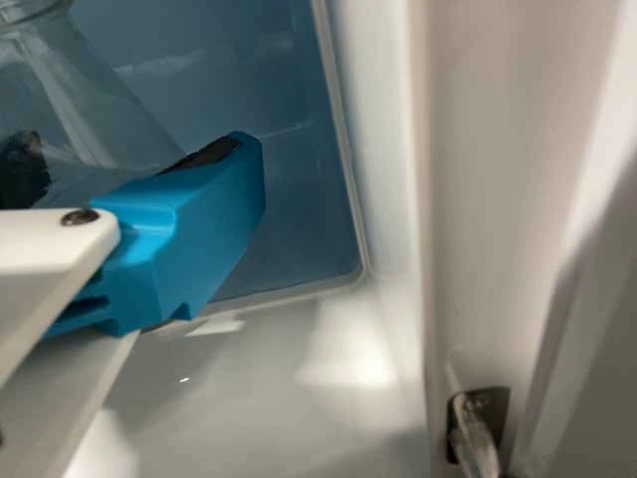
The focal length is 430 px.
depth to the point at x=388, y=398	132 mm
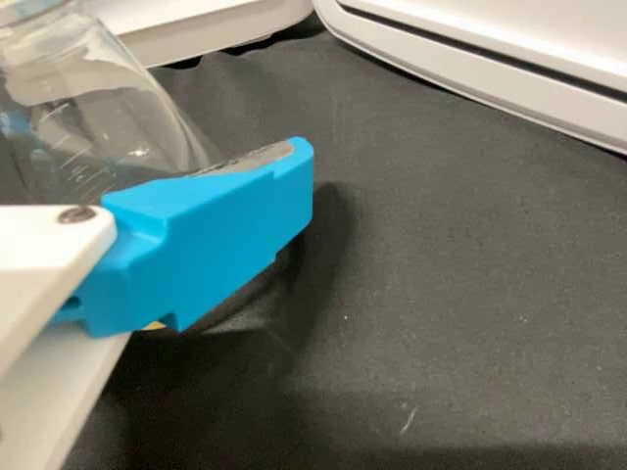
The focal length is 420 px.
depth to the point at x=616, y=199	166 mm
